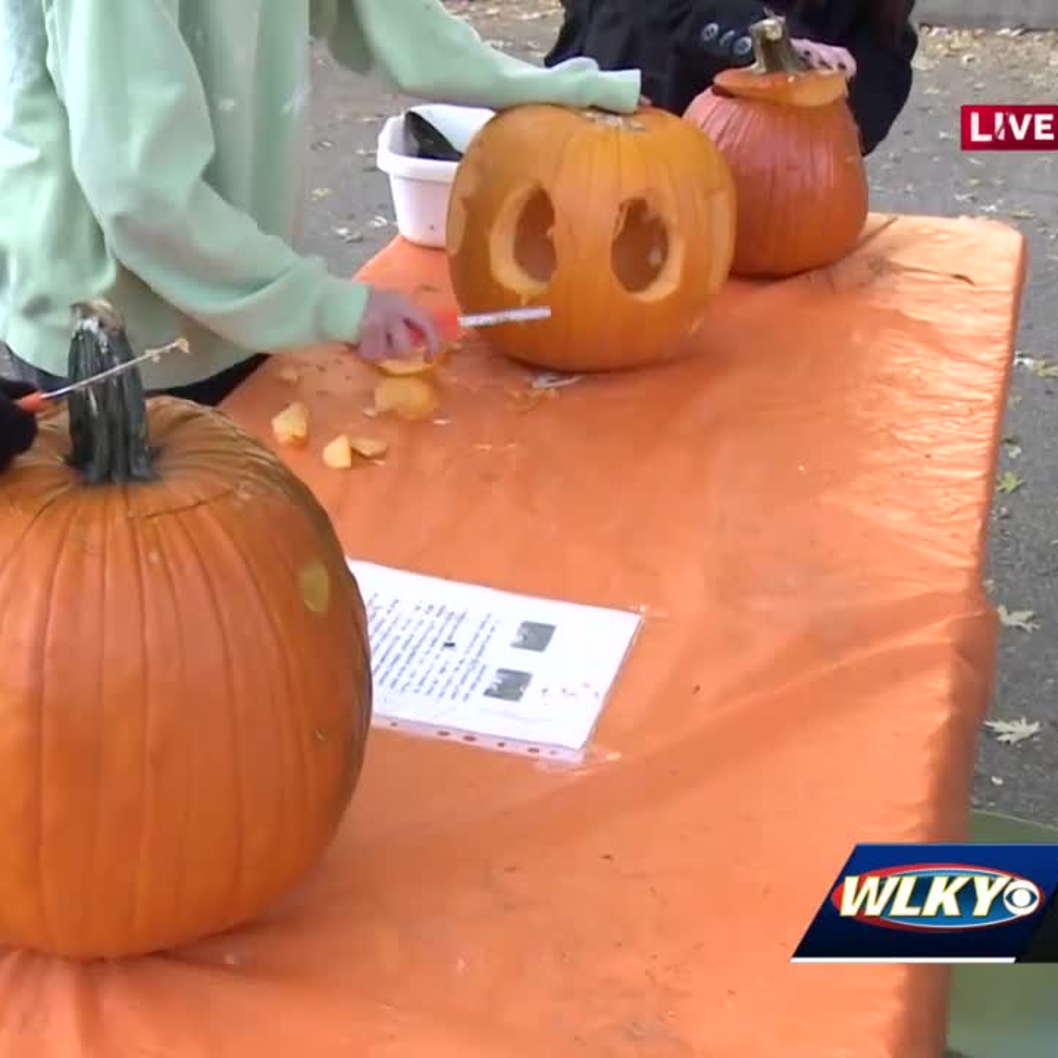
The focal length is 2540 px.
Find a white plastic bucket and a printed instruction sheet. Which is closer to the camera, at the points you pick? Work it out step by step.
White plastic bucket: pixel (425, 174), depth ≈ 287.4 cm
Printed instruction sheet: pixel (490, 661), depth ≈ 192.2 cm
Compare the depths: 192.2 < 287.4
Closer: printed instruction sheet
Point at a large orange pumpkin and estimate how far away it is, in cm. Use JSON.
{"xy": [113, 676], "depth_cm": 152.8}
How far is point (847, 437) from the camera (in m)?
2.31
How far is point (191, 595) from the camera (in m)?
1.54
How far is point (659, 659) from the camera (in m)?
1.92
